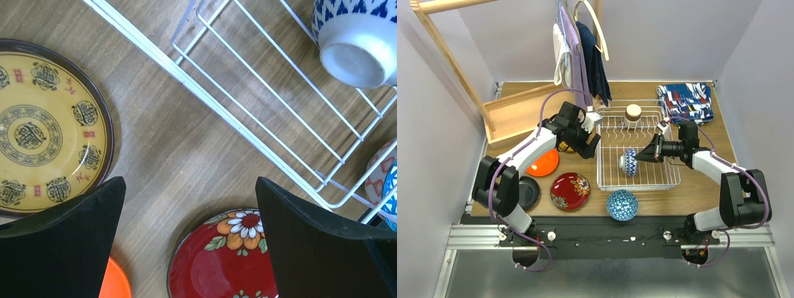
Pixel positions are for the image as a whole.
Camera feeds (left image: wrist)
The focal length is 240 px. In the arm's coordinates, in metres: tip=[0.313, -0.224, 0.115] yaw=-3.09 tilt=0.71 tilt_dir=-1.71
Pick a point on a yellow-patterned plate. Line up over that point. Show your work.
Yellow-patterned plate: at (44, 130)
Spot straight below the gripper: (178, 153)
Offset right in the picture ≈ -0.120 m
Offset up in the picture ≈ 0.027 m
Picture right, in the arm's axes = (cos(yaw), sin(yaw)) = (cos(-3.09), sin(-3.09)) = (-0.999, -0.052)
Picture up, in the arm's axes = (-sin(yaw), cos(yaw)) = (0.052, -0.999)
Move = offset right × picture right + offset up × picture up = -0.120 × (-0.999, -0.052) + 0.027 × (0.052, -0.999) = (0.121, -0.021) m
Goal = tip + move = (0.313, -0.224) + (0.121, -0.021) = (0.434, -0.245) m
Length of the move = √(0.121² + (-0.021)²) = 0.123 m
Already lined up (within 0.02 m)? 0.123 ≥ 0.02, so no
